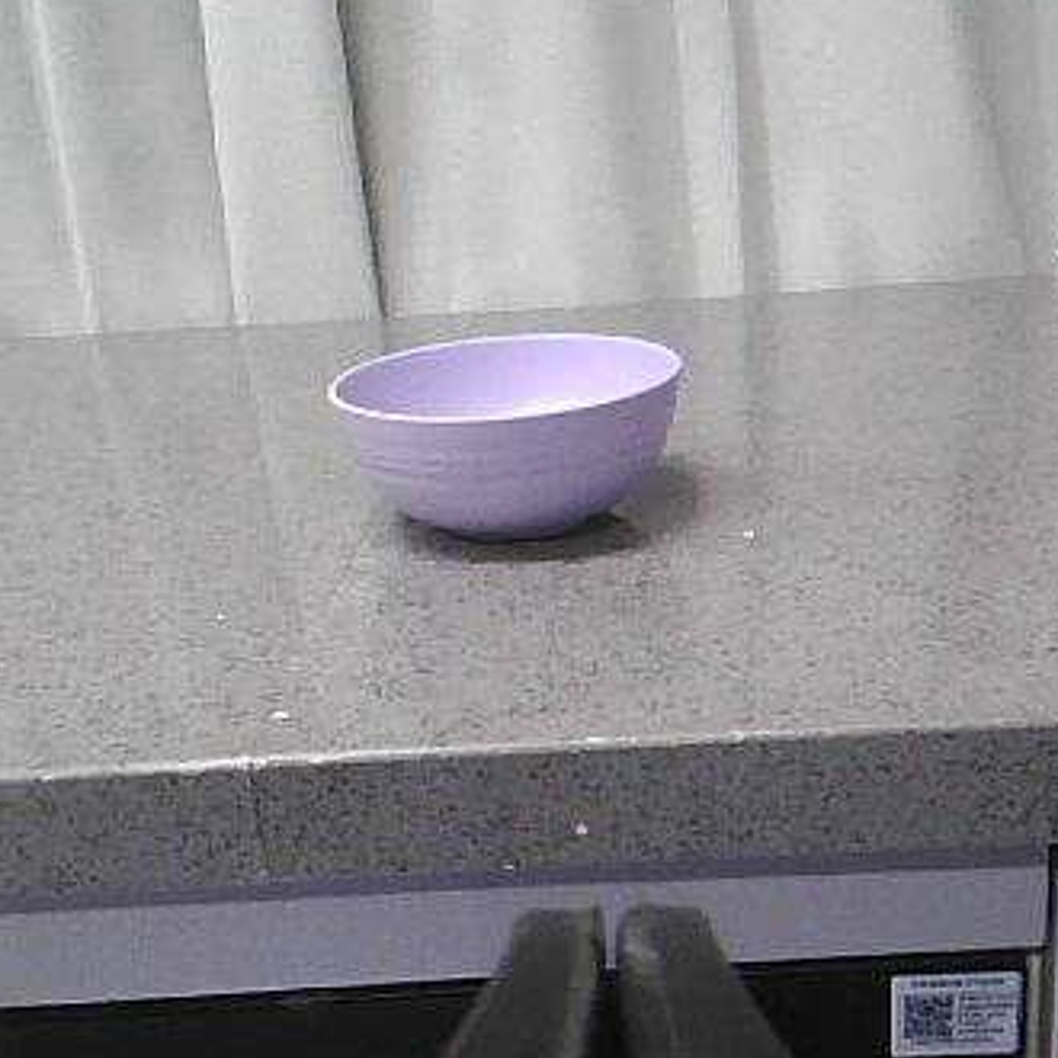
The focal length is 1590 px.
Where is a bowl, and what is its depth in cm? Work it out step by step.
Pixel: (520, 437)
Edge pixels: (351, 436), (665, 436)
Size in pixels = 665 - 351 = 314 px
Real size ~ 11.2 cm
Depth = focal length * real size / size in pixels = 1590 * 11.2 / 314 = 56.7 cm
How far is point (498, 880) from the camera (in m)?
0.466
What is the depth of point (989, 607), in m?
0.501
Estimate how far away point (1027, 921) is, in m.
0.476
